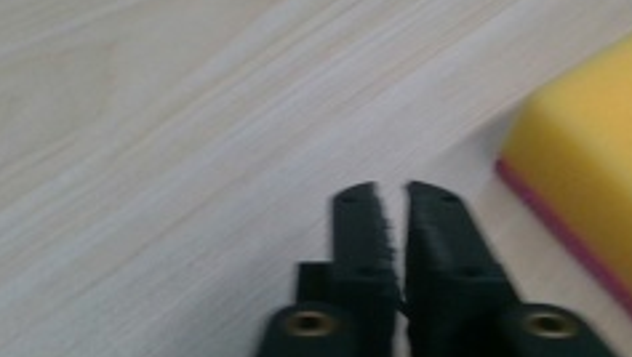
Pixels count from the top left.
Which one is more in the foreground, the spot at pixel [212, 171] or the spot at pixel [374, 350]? The spot at pixel [374, 350].
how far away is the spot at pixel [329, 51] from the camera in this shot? About 17.7 centimetres.
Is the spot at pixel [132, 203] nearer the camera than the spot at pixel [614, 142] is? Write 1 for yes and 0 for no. 0
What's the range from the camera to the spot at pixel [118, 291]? About 13.6 centimetres.
